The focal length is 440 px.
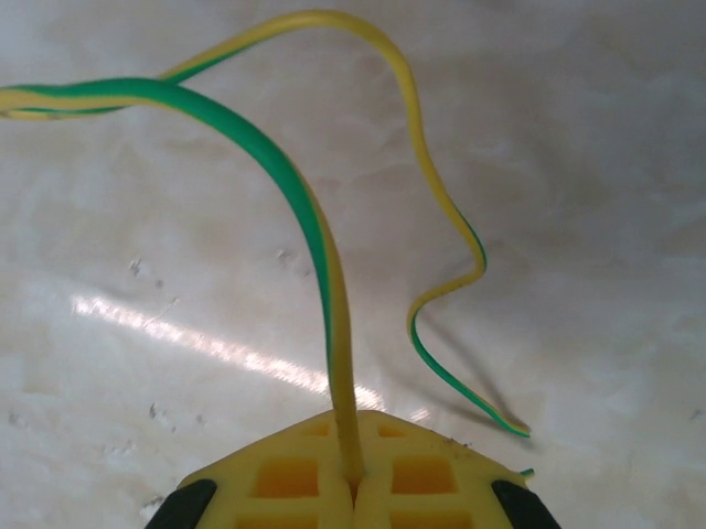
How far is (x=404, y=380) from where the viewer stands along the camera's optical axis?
0.15 meters

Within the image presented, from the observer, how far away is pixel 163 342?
0.507ft

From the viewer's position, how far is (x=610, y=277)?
0.14 metres

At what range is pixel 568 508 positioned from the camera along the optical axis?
0.16 meters

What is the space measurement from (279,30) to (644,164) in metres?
0.12

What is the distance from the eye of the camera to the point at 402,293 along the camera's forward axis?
148mm

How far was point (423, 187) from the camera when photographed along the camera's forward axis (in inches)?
5.52

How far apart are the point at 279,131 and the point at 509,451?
0.14 meters

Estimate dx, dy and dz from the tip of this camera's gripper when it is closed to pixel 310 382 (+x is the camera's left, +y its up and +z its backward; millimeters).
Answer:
(16, -6, -63)

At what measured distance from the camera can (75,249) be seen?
149 millimetres

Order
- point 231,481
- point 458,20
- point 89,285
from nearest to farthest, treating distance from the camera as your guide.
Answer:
point 231,481 → point 458,20 → point 89,285

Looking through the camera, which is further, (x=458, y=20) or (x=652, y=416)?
(x=652, y=416)

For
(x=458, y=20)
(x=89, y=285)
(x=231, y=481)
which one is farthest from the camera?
(x=89, y=285)

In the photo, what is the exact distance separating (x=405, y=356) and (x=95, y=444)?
0.12m

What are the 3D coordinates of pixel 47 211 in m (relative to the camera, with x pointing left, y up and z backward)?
(0.104, 0.020, -0.146)

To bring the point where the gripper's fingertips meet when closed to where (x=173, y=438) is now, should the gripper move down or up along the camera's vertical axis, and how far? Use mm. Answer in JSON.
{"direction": "down", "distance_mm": 28}

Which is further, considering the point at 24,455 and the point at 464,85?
the point at 24,455

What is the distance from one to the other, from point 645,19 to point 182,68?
0.463ft

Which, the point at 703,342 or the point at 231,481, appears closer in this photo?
the point at 231,481

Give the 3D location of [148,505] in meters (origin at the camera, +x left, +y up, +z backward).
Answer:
(0.081, -0.093, -0.169)

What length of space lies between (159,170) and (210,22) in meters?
0.05

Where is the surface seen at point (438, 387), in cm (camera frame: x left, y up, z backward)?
(-3.0, -4.2, -15.4)

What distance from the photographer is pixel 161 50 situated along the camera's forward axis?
0.441 feet

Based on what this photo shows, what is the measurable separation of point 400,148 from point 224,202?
0.06 m

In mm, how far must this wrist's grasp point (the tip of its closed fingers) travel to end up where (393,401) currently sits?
66

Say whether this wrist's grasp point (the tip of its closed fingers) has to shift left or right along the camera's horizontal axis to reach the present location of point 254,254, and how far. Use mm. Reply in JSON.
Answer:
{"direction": "left", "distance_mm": 34}

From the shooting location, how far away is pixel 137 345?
155 mm
